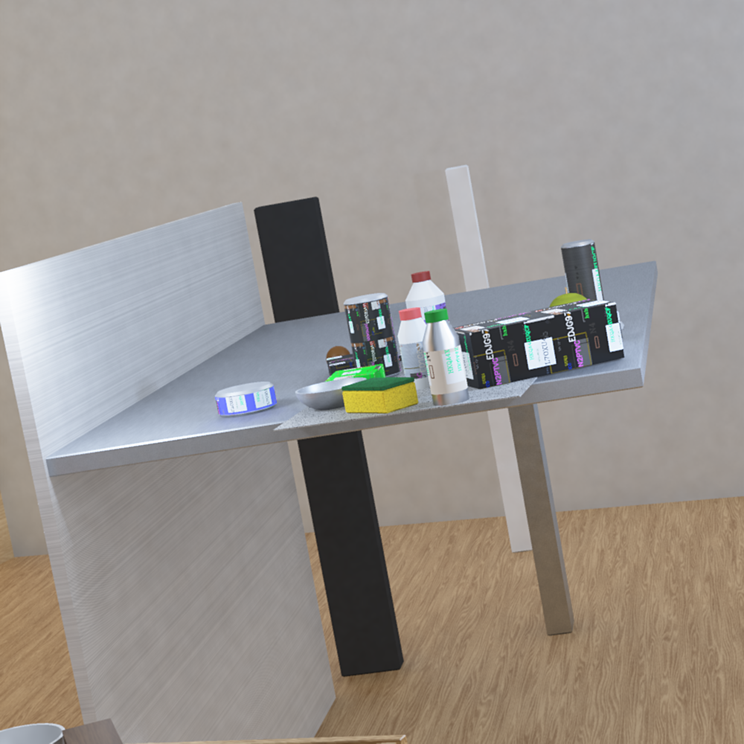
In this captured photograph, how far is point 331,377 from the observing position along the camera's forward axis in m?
2.650

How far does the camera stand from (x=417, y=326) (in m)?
2.579

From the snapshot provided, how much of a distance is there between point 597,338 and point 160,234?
105.5 centimetres

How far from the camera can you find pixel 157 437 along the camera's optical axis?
2602 mm

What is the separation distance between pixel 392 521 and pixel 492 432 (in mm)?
774

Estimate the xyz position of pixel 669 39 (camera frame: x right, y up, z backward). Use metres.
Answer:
(0.805, 0.899, -5.085)

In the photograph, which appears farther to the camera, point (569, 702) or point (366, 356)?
point (569, 702)

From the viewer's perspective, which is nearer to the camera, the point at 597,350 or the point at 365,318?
the point at 597,350

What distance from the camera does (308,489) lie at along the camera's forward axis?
4.151m

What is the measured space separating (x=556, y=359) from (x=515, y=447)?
5.519 ft

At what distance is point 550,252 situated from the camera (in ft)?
17.499

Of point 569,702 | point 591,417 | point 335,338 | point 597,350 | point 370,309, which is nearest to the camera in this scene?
point 597,350

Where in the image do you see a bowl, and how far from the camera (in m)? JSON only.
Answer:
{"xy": [325, 393], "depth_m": 2.519}

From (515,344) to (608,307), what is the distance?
14.0cm

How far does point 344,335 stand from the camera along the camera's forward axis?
346.6cm

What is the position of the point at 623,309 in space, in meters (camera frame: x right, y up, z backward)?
(0.413, 0.103, -3.090)

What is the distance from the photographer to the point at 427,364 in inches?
94.87

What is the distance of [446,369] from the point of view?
2.395 meters
